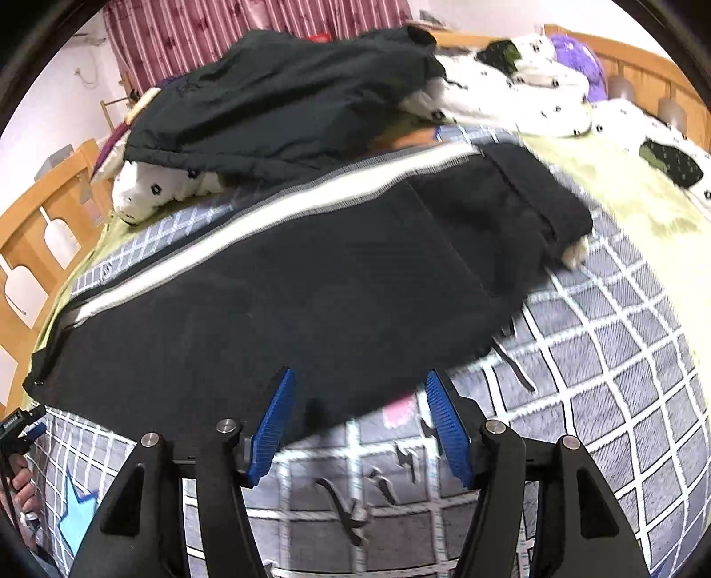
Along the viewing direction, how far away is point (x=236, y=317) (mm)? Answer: Roughly 187 millimeters
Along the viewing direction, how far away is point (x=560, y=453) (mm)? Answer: Roughly 56 millimeters
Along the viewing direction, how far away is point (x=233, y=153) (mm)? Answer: Roughly 307 millimeters
